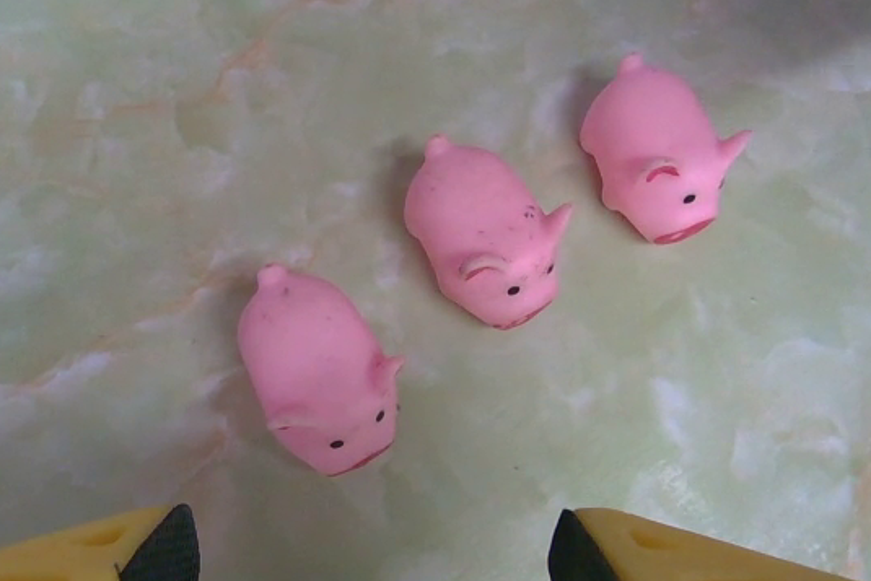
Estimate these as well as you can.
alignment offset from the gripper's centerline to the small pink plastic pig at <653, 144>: Right: 7.0 centimeters and up: 2.7 centimeters
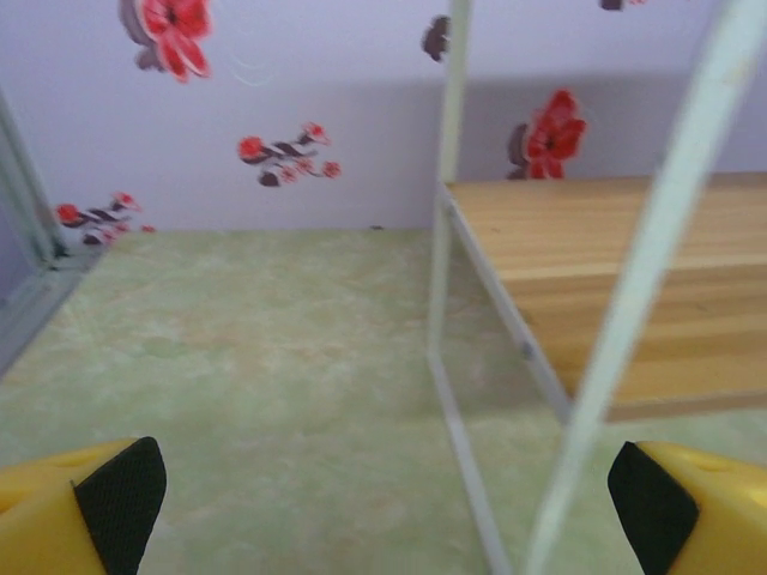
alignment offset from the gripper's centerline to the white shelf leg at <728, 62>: Right: 6.8 centimeters and up: 6.6 centimeters
